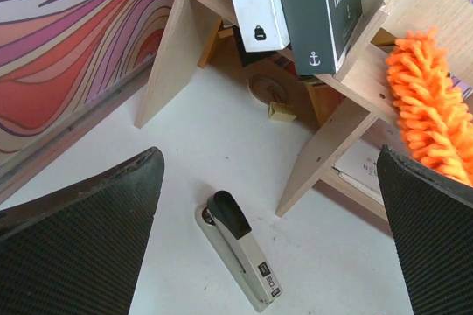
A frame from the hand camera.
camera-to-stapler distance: 0.425 m
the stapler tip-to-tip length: 0.141 m
